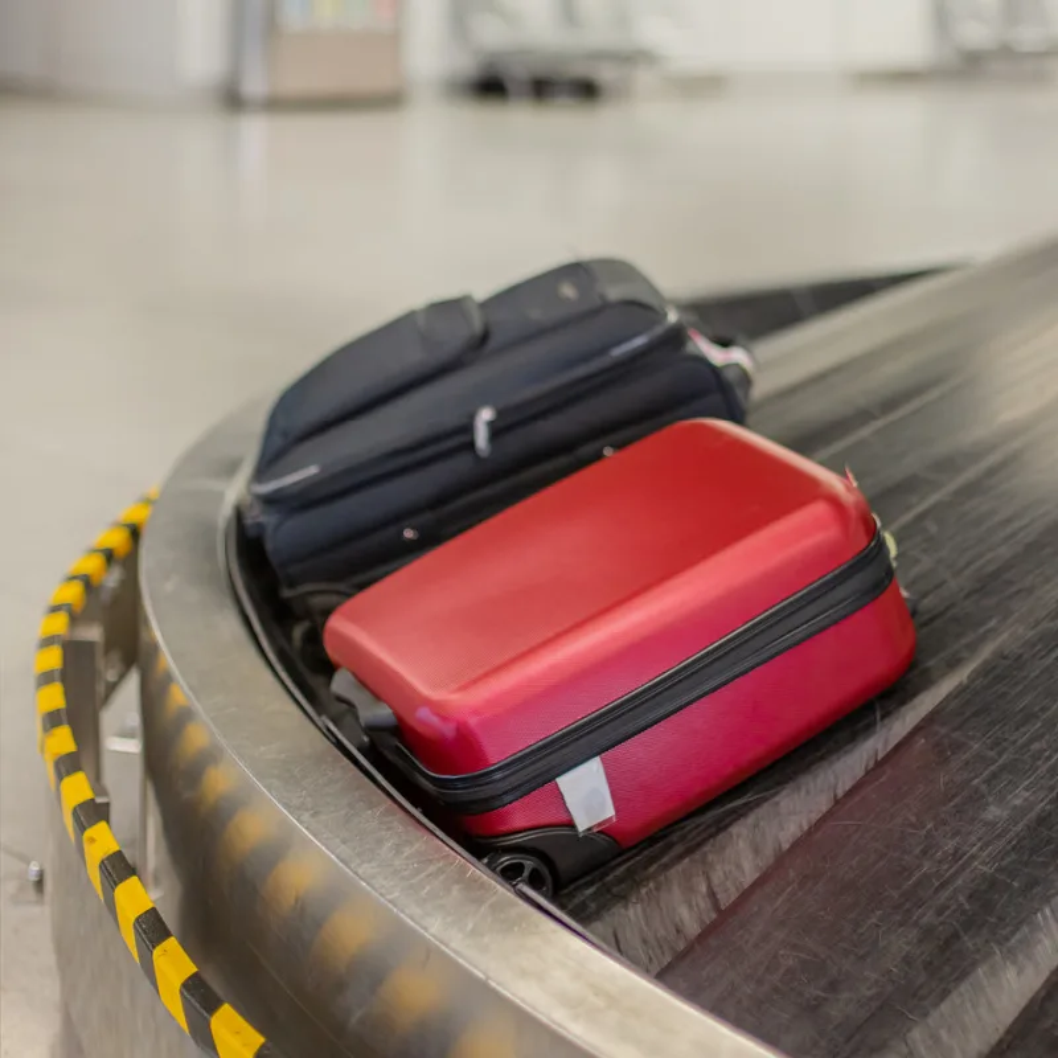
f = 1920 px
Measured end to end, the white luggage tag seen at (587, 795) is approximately 0.06 meters.
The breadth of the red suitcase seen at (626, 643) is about 0.31 meters.
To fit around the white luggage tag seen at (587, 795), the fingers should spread 0.04 meters.
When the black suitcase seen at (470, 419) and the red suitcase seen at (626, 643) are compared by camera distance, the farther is the black suitcase.
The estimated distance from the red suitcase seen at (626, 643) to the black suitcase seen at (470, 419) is 0.51 meters.
